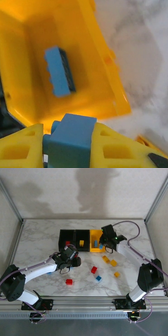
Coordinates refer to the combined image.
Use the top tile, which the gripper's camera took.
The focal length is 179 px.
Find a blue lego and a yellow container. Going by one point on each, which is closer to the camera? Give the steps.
Blue lego: pixel (72, 130), depth ≈ 8.7 cm
Yellow container: pixel (101, 47), depth ≈ 16.6 cm
Compare the depths: 8.7 < 16.6
Answer: blue lego
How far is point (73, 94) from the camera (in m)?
0.247
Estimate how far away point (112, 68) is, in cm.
16.2
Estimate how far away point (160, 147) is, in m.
0.206
